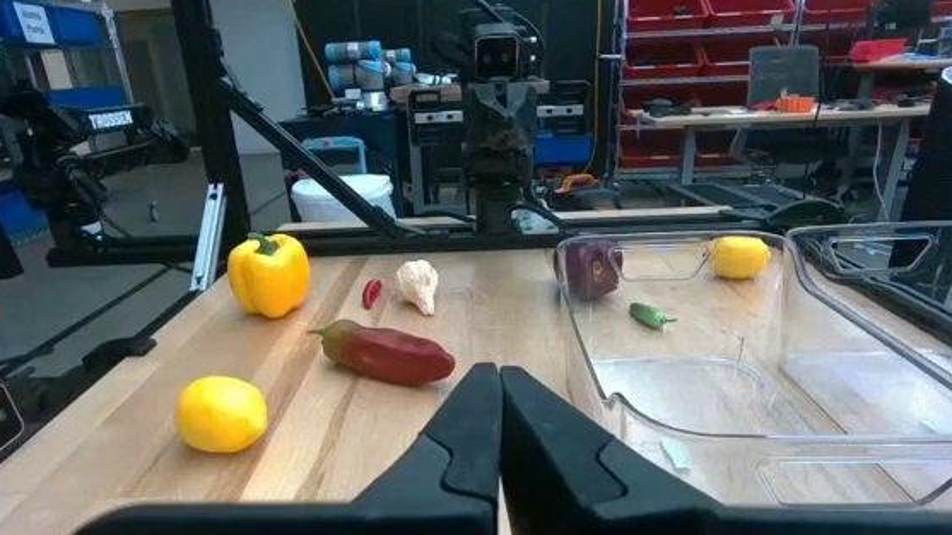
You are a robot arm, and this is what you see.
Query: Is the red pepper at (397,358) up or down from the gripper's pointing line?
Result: Down.
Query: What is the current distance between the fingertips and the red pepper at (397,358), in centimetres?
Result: Approx. 34.1 cm.
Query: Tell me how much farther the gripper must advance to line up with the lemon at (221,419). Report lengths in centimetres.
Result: Approx. 20.8 cm.
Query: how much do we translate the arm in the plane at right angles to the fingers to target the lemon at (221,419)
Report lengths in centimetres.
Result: Left by 15.9 cm, down by 14.6 cm.
